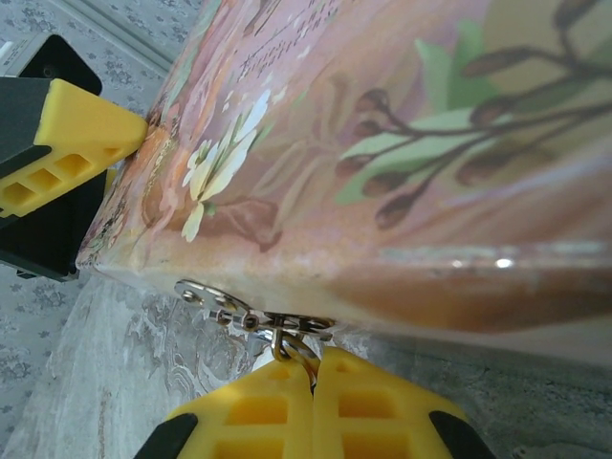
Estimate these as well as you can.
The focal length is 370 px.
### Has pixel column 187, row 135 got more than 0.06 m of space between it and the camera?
Yes.

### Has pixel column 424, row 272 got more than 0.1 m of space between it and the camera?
No.

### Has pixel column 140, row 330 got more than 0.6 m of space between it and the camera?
No.

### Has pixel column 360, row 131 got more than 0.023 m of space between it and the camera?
Yes.

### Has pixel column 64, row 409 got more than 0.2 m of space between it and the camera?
Yes.

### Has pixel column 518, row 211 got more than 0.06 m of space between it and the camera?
No.

